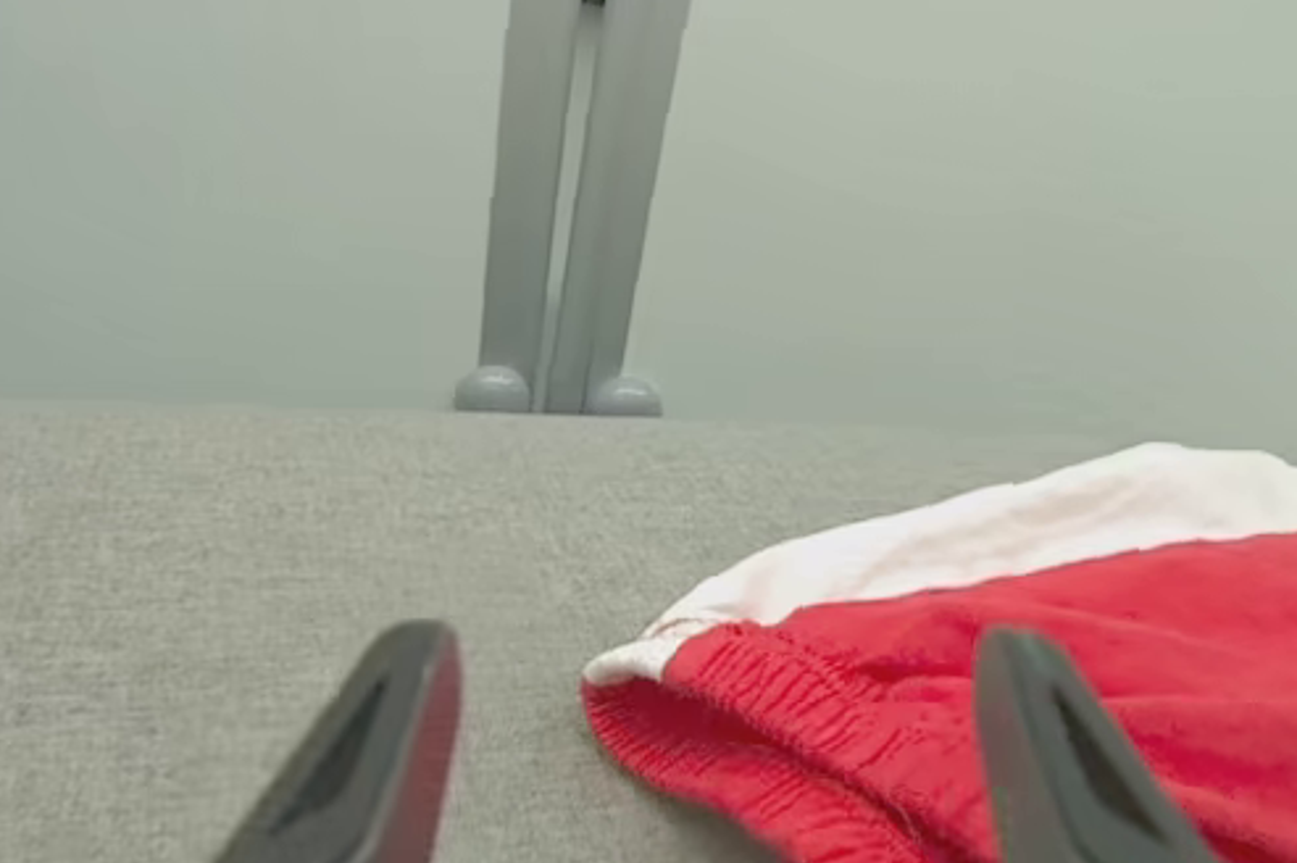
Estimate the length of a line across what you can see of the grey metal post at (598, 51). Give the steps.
Actual size ≈ 7.9 cm
Opposite edges: (507, 41), (677, 60)
Size in pixels = √((677 − 507)² + (60 − 41)²) = 171 px
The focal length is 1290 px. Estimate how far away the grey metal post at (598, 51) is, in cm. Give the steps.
Depth = focal length × actual size ÷ size in pixels = 1290 × 7.9 ÷ 171 = 59.6 cm
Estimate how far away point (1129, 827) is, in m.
0.084
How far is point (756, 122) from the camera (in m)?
0.633
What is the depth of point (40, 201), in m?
0.575
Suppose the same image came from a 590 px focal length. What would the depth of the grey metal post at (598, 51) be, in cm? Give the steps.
Depth = focal length × actual size ÷ size in pixels = 590 × 7.9 ÷ 171 = 27.3 cm
